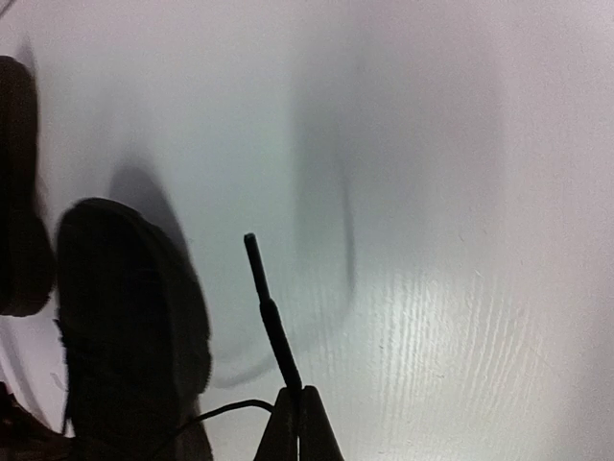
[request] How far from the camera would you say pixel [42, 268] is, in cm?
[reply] Around 25.7 cm.
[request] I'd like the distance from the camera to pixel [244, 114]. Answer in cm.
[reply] Roughly 18.0 cm.
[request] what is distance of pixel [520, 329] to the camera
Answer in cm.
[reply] About 14.9 cm.
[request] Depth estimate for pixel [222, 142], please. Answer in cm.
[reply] 18.8 cm, roughly.
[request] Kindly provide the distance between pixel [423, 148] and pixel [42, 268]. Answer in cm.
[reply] About 34.1 cm, straight-line.
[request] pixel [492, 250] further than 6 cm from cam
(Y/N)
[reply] Y.
